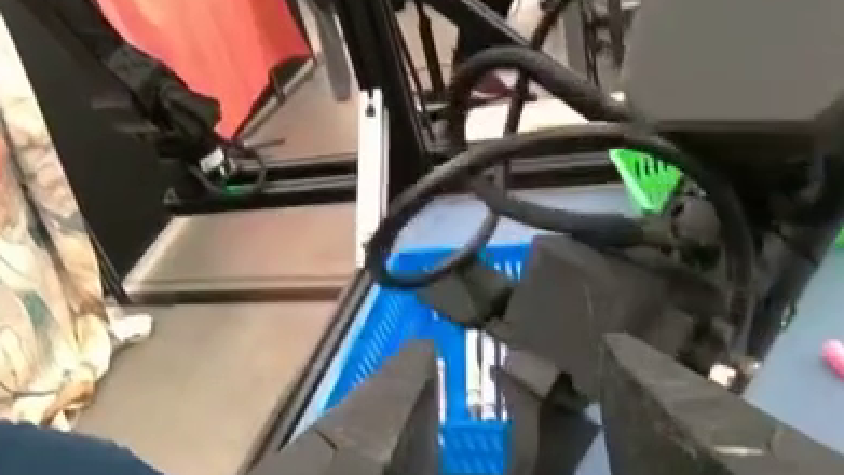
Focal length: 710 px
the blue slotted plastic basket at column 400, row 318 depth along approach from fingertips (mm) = 327
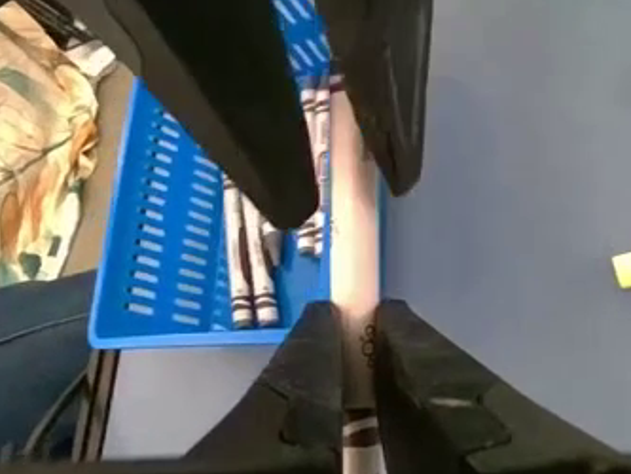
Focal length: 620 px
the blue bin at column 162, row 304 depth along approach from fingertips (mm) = 142
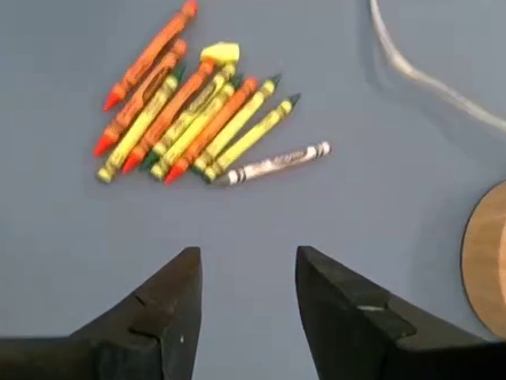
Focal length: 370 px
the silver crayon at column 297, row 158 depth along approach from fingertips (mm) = 159
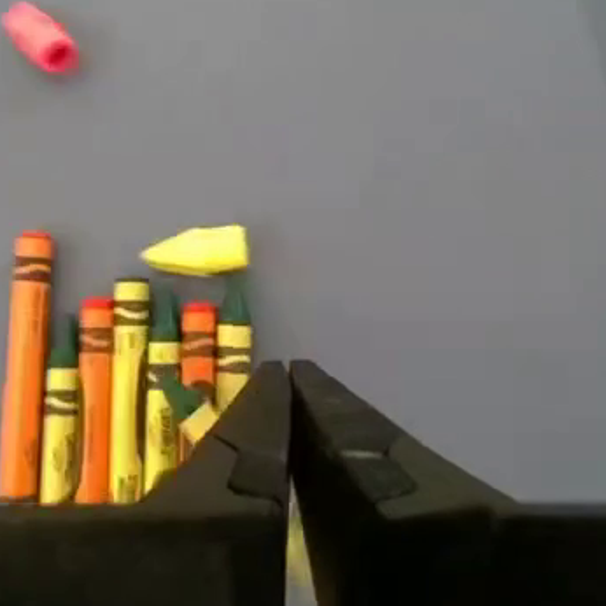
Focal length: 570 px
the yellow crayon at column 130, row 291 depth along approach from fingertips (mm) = 42
